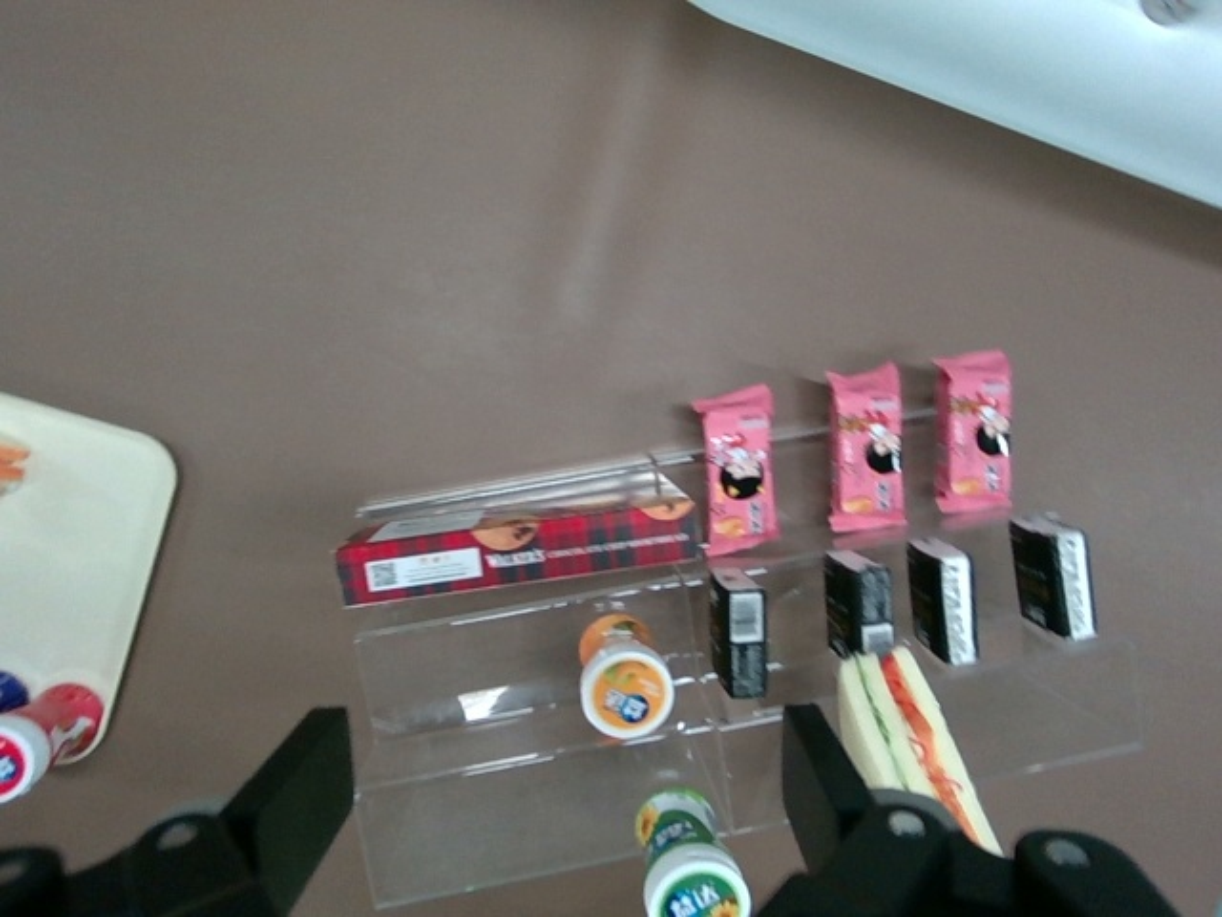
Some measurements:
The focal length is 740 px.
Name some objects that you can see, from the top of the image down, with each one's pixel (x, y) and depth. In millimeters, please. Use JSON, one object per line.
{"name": "white tray", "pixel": [1114, 86], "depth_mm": 540}
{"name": "pink snack packet", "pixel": [974, 388], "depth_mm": 556}
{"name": "pink snack packet", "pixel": [865, 415], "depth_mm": 549}
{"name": "pink snack packet", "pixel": [737, 426], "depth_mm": 541}
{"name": "white tray", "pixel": [81, 537], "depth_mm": 567}
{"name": "small black box", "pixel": [1051, 556], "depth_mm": 495}
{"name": "red plaid cookie box", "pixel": [407, 556], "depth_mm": 482}
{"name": "small black box", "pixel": [940, 574], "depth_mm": 484}
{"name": "small black box", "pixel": [858, 589], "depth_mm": 476}
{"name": "small black box", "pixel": [737, 604], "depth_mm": 470}
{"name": "white bottle orange label", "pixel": [627, 688], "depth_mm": 438}
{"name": "sandwich", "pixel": [894, 730], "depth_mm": 436}

